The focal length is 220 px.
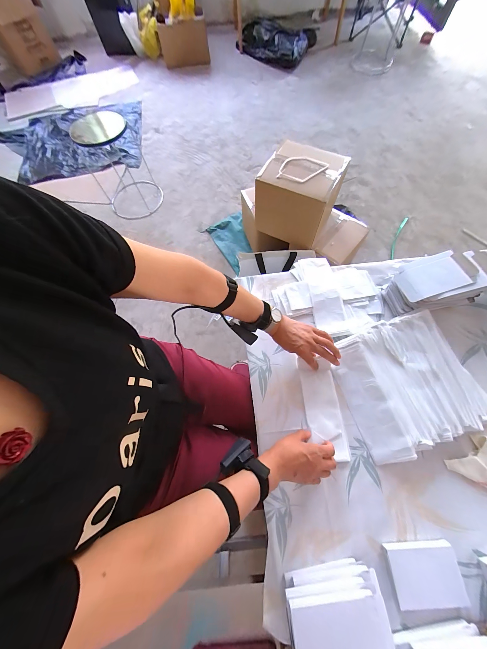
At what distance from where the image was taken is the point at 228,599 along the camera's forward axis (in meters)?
0.467

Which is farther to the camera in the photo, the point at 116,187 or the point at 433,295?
the point at 116,187

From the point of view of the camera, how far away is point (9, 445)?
0.151m

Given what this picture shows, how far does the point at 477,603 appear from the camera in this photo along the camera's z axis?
41.2 cm

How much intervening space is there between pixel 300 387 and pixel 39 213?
1.802ft

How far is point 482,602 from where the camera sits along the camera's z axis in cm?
41.4

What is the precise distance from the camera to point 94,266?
0.781ft

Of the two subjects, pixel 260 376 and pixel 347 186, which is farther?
pixel 347 186

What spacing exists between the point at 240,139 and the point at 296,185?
4.145 ft

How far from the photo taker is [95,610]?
20.2 cm

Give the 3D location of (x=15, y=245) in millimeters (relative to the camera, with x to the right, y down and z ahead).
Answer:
(-178, -62, 174)

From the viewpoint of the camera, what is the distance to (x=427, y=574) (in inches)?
16.41

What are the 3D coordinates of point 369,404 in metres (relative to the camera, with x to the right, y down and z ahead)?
(0.295, 0.189, 0.522)

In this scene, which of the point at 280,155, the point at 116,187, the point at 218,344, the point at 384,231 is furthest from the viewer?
the point at 116,187

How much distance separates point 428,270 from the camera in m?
0.551

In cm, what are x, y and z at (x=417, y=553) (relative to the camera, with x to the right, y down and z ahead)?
(33.7, 44.3, 43.0)

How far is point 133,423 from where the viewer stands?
0.955ft

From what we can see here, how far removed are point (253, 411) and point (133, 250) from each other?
1.424ft

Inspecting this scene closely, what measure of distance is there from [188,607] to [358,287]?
850mm

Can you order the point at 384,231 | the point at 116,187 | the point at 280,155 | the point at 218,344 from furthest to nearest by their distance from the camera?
the point at 116,187 → the point at 384,231 → the point at 218,344 → the point at 280,155

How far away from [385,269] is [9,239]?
31.43 inches

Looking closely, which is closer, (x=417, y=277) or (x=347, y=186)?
(x=417, y=277)

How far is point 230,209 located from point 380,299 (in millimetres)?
1204
